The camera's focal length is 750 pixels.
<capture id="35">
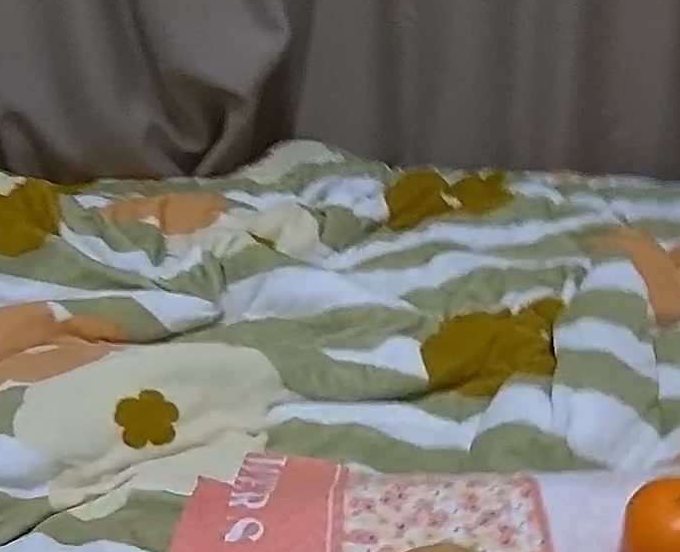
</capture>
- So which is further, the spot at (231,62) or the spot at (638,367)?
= spot at (231,62)
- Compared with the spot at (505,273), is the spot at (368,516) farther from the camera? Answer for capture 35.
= no
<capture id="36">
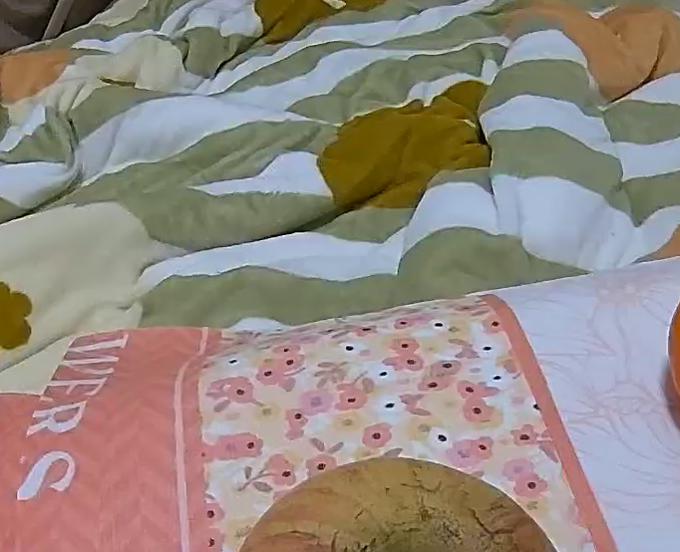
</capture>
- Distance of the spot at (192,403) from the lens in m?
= 0.236
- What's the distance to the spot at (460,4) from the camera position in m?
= 0.954
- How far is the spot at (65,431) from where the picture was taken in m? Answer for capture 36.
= 0.231
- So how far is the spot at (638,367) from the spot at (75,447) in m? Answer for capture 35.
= 0.594
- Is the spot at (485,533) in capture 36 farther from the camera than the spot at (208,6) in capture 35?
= no
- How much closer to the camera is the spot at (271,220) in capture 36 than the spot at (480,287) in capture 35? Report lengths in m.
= 0.333
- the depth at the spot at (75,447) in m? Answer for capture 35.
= 0.690
